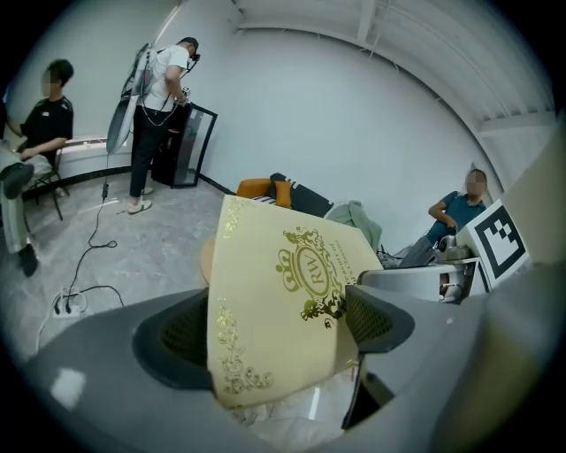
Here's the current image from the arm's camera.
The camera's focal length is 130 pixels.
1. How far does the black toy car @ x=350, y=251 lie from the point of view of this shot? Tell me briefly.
No black toy car in view, so I can't say.
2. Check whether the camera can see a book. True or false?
True.
